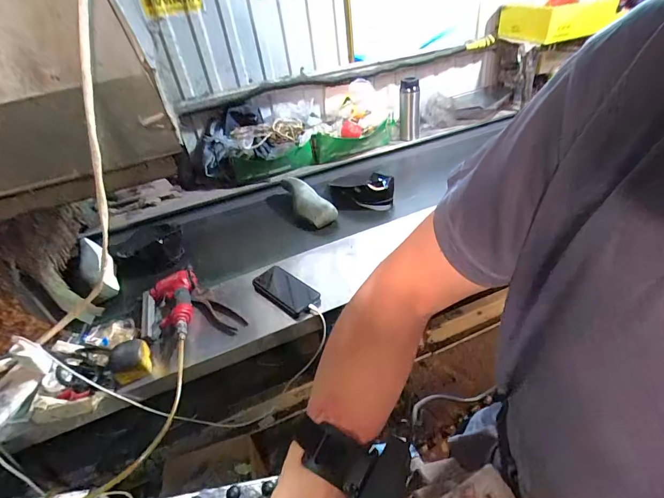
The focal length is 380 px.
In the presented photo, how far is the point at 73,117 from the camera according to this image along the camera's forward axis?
0.664 metres

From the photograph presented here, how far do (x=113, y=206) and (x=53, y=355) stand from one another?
0.690m

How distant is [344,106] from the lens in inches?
60.57

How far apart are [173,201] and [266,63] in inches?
30.80

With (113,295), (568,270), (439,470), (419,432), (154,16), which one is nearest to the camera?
(568,270)

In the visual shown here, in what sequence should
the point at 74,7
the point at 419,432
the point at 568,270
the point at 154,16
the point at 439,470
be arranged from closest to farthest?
the point at 568,270 → the point at 439,470 → the point at 74,7 → the point at 154,16 → the point at 419,432

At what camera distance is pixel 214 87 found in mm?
1399

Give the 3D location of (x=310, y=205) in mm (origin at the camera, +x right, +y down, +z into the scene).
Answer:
(-70, -145, 1257)

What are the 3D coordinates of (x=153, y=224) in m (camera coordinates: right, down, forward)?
(-0.601, -0.082, 1.281)

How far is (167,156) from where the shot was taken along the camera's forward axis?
783 millimetres

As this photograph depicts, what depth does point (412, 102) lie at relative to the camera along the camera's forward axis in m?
1.541

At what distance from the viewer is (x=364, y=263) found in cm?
101.5

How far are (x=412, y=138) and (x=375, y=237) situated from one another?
0.691 meters

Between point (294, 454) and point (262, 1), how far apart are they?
1532mm

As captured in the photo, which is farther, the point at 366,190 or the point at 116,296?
the point at 366,190

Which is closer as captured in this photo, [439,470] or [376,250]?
[439,470]

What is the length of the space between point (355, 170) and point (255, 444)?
1093mm

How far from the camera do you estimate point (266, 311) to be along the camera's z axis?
3.002ft

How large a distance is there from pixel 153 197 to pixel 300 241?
594 millimetres

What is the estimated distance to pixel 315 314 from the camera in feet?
2.932

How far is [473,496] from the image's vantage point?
1.210 feet

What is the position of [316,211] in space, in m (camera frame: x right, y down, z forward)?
(-0.052, -0.124, 1.241)

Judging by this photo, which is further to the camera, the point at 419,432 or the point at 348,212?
the point at 419,432
